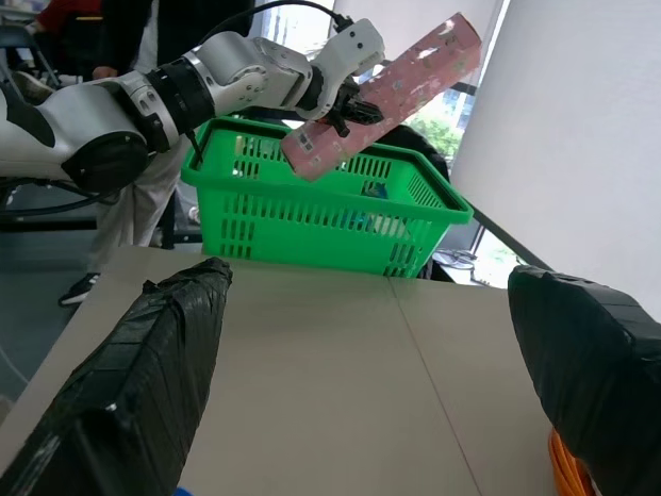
direct distance the surface at (245, 153)–the packet at (382, 95) (inches):
13.4
viewer distance to the packet at (382, 95) (inches):
18.8
range to the surface at (12, 143) (inches):
10.4
real distance the surface at (313, 102) to the surface at (410, 245) (inches):
10.1
the surface at (632, 132) distance to camera (inches):
29.0
